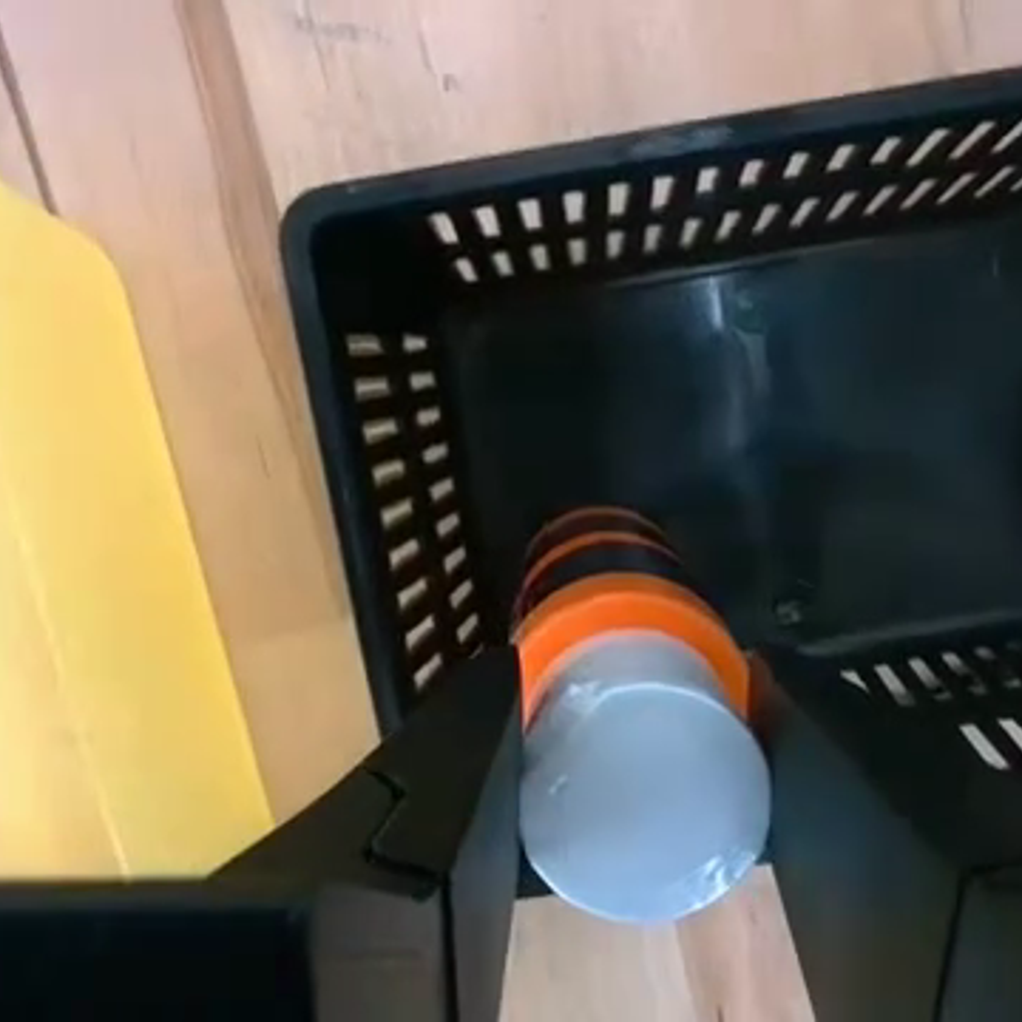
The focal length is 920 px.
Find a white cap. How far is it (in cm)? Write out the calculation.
Position in the image: (645, 770)
Opposite edges: (644, 631), (644, 921)
Span in the image = 921 - 631 = 290 px
Actual span ≈ 3.0 cm
Depth = focal length · actual span / span in the image = 920 · 3.0 / 290 = 9.5 cm
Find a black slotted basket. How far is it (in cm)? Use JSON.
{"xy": [935, 330], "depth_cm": 18.2}
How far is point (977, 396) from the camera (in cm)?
18.4
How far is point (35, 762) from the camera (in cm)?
19.9
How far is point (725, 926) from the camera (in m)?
0.206
